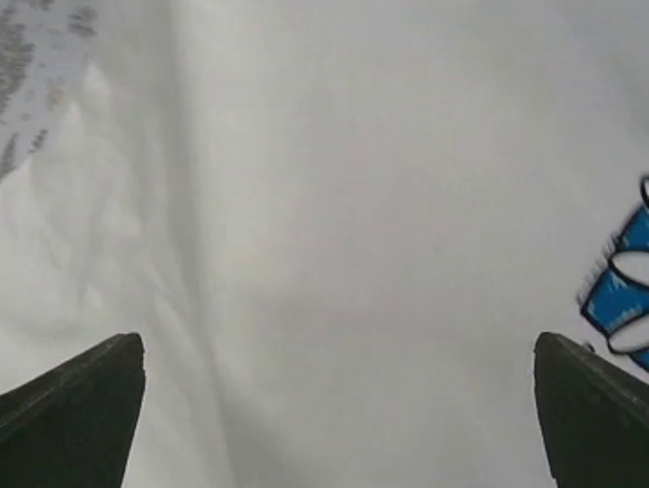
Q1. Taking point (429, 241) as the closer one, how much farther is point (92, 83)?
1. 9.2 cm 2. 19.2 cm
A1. 1. 9.2 cm

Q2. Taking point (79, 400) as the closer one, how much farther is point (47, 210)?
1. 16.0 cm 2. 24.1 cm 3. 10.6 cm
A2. 2. 24.1 cm

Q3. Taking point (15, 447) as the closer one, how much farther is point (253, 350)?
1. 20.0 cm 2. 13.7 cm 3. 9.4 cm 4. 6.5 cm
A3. 1. 20.0 cm

